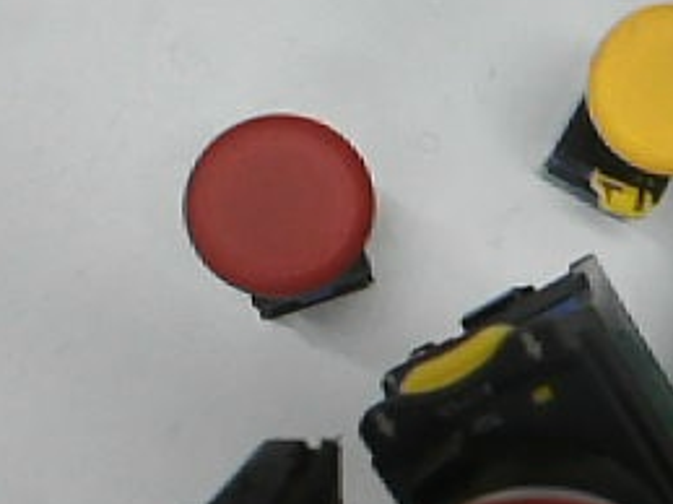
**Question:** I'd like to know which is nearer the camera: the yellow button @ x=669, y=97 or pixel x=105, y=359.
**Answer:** the yellow button @ x=669, y=97

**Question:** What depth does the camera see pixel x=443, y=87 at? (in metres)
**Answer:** approximately 0.343 metres

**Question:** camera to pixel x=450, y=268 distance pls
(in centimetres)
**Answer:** approximately 33.9 centimetres

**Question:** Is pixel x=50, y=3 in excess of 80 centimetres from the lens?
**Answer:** no

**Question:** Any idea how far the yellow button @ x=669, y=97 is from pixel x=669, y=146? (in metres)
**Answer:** approximately 0.011 metres

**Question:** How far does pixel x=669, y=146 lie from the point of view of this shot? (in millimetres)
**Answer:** approximately 267 millimetres

